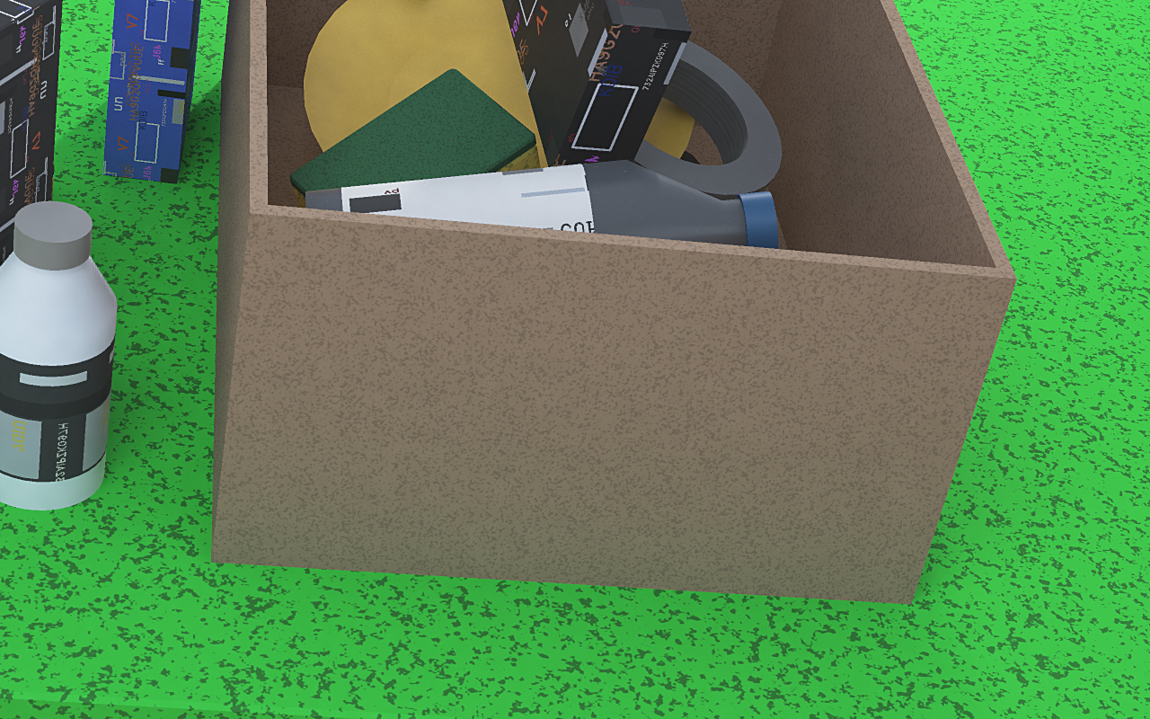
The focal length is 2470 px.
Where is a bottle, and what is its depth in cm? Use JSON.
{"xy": [54, 360], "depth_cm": 97.9}
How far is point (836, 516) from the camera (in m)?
1.034
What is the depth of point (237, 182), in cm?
103.7
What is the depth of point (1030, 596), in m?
1.086
